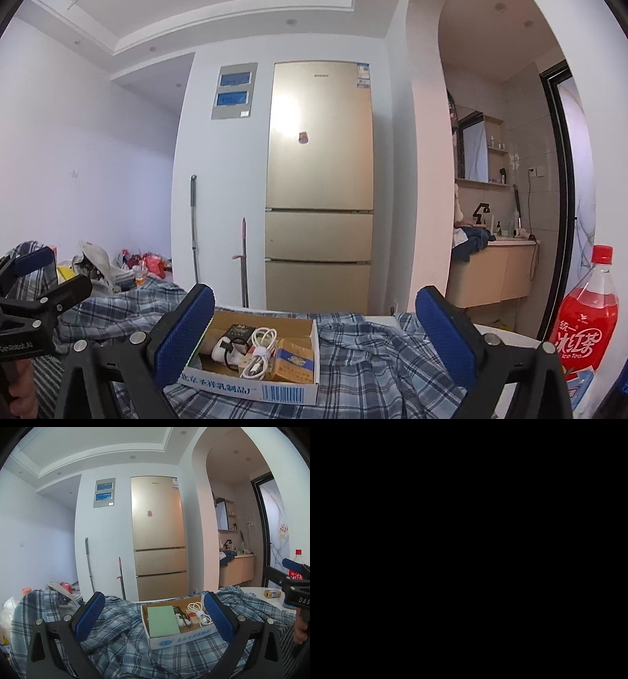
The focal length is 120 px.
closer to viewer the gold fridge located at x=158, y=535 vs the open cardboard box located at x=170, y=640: open cardboard box
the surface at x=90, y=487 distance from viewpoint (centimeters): 145.9
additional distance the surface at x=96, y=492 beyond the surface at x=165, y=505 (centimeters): 34.9
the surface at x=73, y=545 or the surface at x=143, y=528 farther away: surface at x=73, y=545
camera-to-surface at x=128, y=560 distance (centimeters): 162.0
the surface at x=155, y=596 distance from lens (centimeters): 116.9
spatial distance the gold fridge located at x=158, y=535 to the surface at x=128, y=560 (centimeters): 67.0
